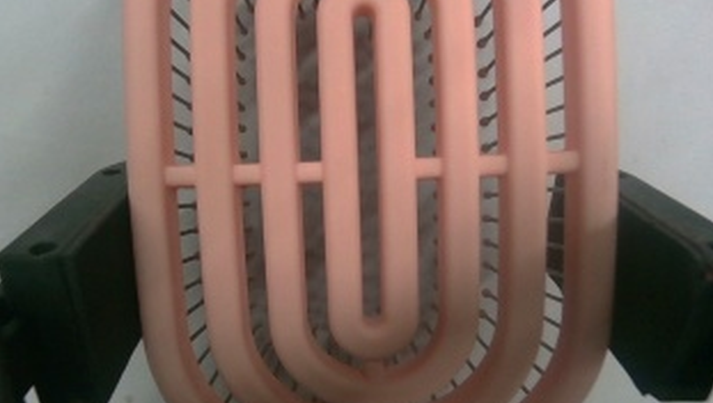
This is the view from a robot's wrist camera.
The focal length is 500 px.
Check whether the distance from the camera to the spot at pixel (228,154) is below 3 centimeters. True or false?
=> False.
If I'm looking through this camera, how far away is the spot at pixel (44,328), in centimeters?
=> Roughly 6.3 centimeters.
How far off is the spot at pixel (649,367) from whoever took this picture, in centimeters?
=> The depth is 7.3 centimeters.
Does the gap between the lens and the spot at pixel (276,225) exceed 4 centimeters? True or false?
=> True.
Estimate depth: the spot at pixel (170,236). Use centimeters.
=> About 7.6 centimeters from the camera.
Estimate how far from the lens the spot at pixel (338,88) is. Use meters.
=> Somewhere near 0.073 meters.
